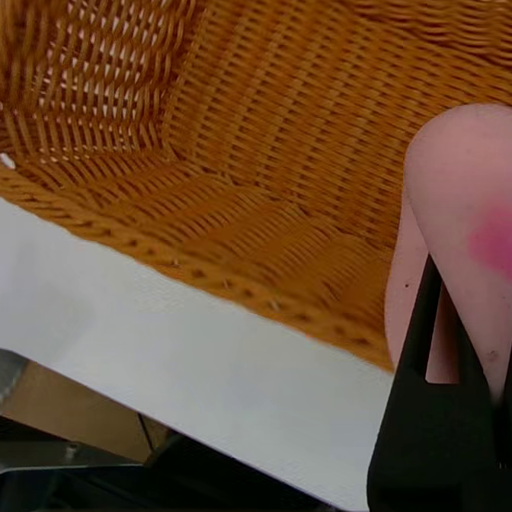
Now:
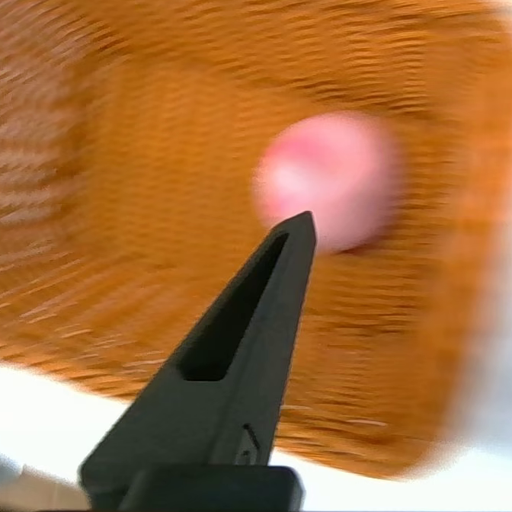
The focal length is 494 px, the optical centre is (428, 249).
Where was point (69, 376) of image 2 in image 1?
[159, 258]
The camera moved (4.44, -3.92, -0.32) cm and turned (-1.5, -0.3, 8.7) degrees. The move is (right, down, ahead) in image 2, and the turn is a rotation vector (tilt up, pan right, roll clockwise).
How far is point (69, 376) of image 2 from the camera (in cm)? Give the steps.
Match in image 1: (159, 258)
Lens distortion: small
Corrected for the turn = (159, 258) rotated by (1.5, 0.3, -8.7) degrees = (166, 285)
Parallax in x = 166 − 69 = 97 px
Pixels from centre = 166 − 428 = -262 px
Depth = (focal length × move right − pixels from centre × move ahead) / parallax = (494 × 4.44 − (-262) × (-0.32)) / 97 = (2193.36 − 83.84) / 97 = 2109.52 / 97 = 21.7 cm
